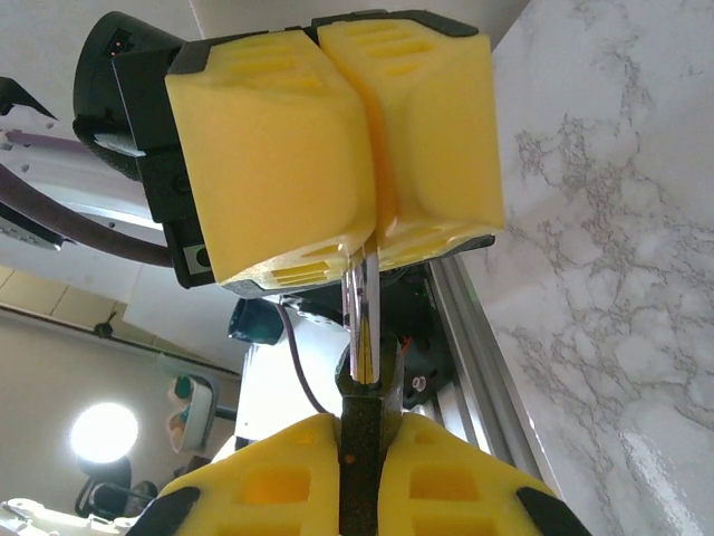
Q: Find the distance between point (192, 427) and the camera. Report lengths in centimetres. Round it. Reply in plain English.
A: From the viewpoint of this photo, point (192, 427) is 176 centimetres away.
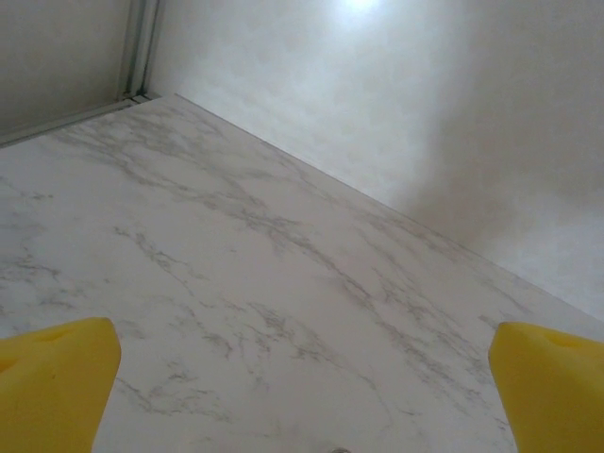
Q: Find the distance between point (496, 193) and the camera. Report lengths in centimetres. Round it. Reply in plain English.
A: From the viewpoint of this photo, point (496, 193) is 56 centimetres away.
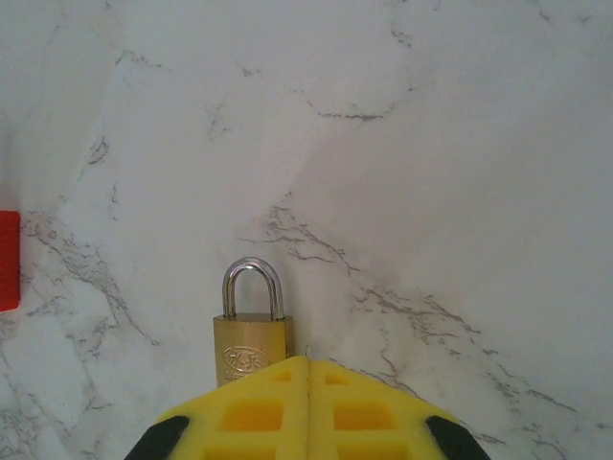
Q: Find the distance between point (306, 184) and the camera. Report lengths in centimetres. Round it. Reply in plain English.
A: From the viewpoint of this photo, point (306, 184) is 11 centimetres away.
